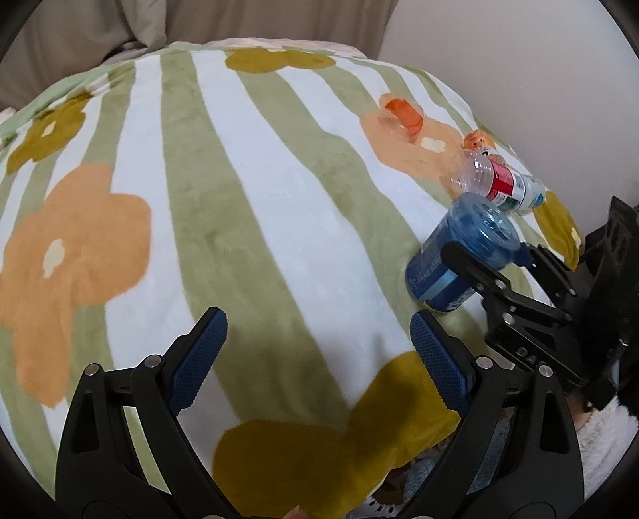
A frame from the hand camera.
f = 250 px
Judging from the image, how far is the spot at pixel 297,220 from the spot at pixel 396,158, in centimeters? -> Just about 19.3 cm.
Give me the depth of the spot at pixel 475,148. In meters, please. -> Close to 0.343 m.
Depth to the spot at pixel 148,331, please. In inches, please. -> It's roughly 6.0 in from the lens.
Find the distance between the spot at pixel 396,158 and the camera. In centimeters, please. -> 32.8 cm or so.
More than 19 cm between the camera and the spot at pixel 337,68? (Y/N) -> Y
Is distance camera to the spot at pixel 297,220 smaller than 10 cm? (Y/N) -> N
